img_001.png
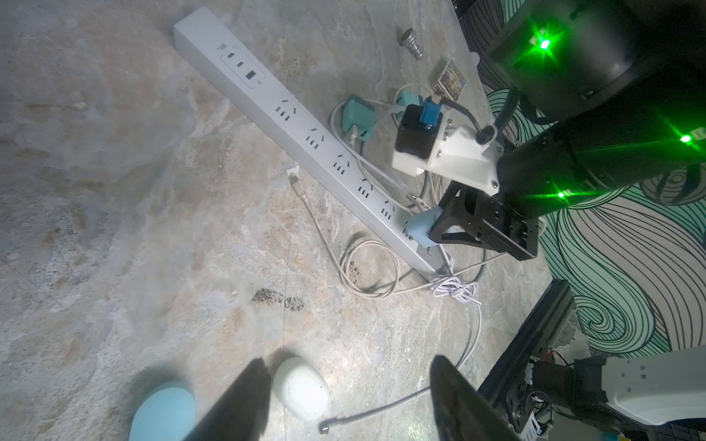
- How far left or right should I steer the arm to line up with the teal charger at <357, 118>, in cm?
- 1.2 cm to the right
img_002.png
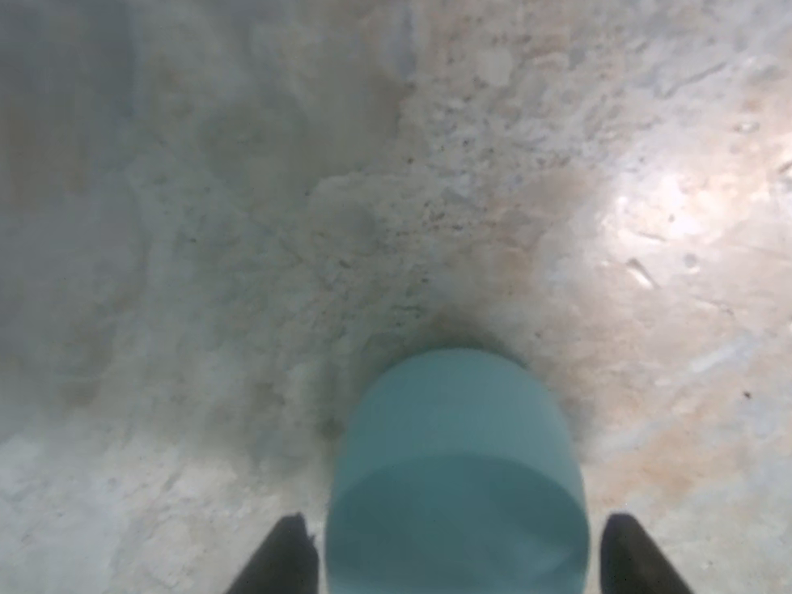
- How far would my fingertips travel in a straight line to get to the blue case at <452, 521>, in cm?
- roughly 2.3 cm
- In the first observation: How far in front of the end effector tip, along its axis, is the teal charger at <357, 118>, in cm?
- roughly 29.9 cm
